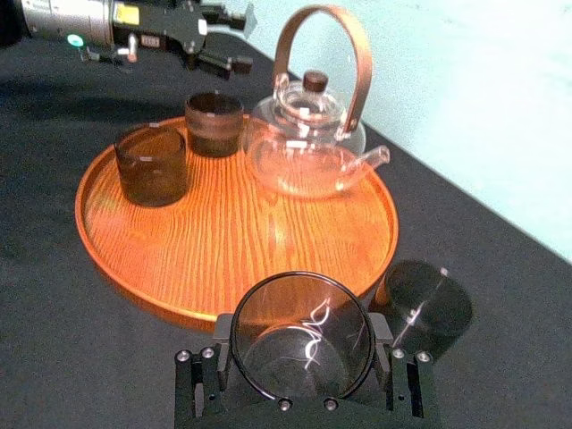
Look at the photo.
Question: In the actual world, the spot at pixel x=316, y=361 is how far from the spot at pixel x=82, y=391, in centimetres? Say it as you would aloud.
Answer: fifteen centimetres

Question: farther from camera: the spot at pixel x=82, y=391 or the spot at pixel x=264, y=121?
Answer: the spot at pixel x=264, y=121

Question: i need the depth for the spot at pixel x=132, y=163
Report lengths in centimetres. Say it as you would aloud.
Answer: thirty-two centimetres

